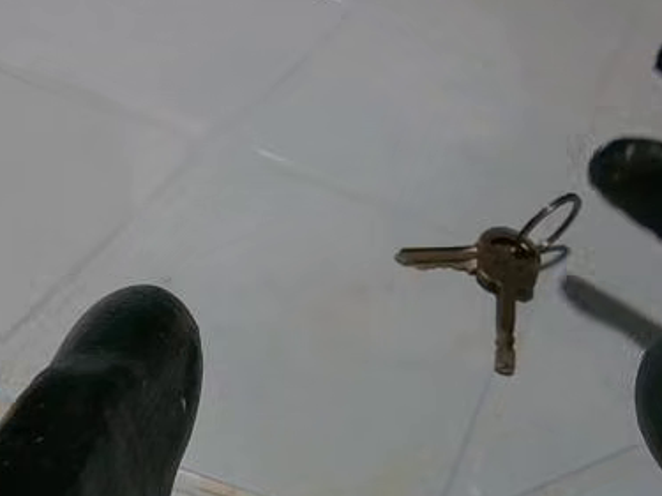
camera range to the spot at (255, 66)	266 millimetres.
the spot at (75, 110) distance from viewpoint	232 millimetres.
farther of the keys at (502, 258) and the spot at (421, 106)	The spot at (421, 106).
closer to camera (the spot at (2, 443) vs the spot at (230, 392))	The spot at (2, 443).
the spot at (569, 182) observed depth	253 millimetres.
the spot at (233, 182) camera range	222 millimetres.
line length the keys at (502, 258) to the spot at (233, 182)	86 millimetres.
